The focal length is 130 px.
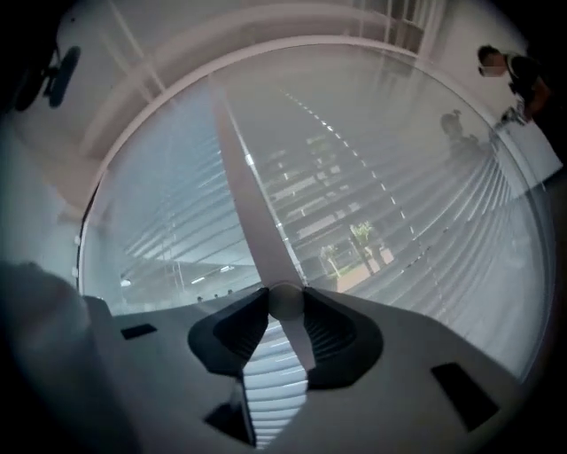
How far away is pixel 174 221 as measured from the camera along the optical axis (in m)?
0.193

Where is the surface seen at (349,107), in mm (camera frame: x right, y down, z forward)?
(127, -230, 197)

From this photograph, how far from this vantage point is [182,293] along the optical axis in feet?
0.519

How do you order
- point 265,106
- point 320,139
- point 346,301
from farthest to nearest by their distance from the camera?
point 265,106, point 320,139, point 346,301

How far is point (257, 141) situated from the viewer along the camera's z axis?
7.87 inches

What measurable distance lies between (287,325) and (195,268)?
14.7 centimetres

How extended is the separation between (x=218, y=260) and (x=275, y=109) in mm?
299

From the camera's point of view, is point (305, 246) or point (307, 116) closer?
point (305, 246)

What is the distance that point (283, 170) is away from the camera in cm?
17.4

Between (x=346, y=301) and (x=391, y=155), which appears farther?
(x=391, y=155)

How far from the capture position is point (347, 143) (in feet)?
0.565

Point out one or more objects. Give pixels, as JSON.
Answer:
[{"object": "white tilt wand", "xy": [275, 219]}]

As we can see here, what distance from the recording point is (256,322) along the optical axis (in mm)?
84

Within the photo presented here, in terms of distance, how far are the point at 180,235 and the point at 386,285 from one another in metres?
0.288

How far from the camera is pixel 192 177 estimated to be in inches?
8.34

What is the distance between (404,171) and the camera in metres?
0.144

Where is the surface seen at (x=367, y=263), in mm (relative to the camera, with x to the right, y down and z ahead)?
(88, 41, 126)

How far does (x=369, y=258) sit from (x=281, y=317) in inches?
4.20
